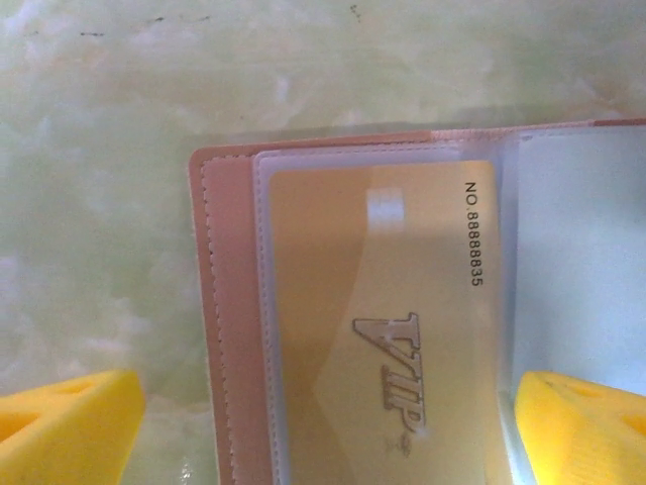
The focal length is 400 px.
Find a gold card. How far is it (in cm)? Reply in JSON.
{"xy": [387, 250], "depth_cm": 9.6}
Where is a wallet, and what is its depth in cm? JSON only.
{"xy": [355, 255], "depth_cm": 9.5}
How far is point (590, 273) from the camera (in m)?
0.100
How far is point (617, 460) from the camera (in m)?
0.064
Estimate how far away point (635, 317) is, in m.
0.099
